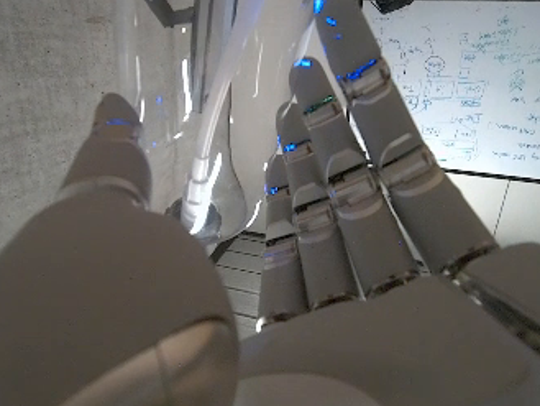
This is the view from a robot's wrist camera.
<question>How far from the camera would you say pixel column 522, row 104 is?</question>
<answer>1.80 m.</answer>
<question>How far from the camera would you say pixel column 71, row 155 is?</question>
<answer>1.22 m.</answer>
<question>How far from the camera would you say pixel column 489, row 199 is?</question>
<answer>2.22 m.</answer>
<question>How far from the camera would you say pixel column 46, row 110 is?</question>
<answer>1.10 m.</answer>
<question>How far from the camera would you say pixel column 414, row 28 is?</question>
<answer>1.84 m.</answer>
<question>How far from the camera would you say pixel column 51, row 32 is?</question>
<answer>1.09 m.</answer>
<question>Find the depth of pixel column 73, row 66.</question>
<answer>1.18 m.</answer>
